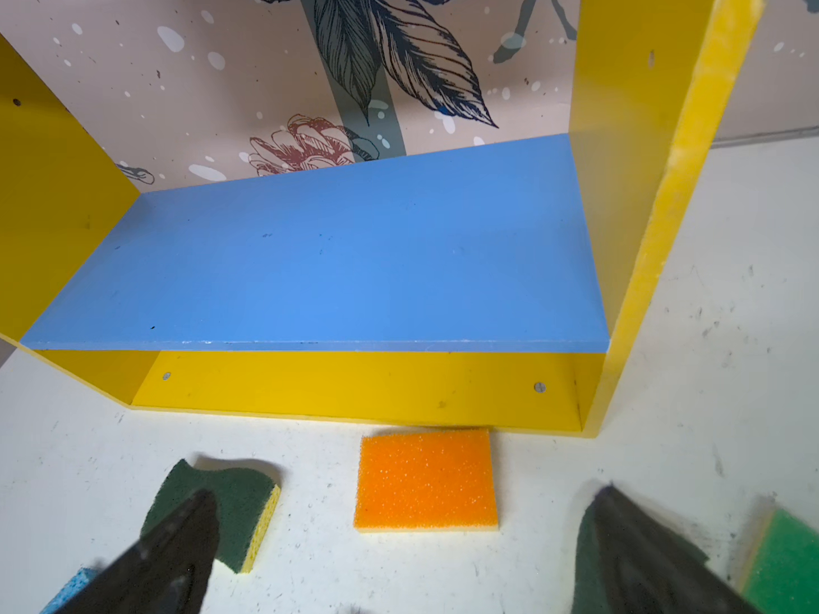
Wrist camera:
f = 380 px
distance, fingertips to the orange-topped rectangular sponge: 23.7 cm
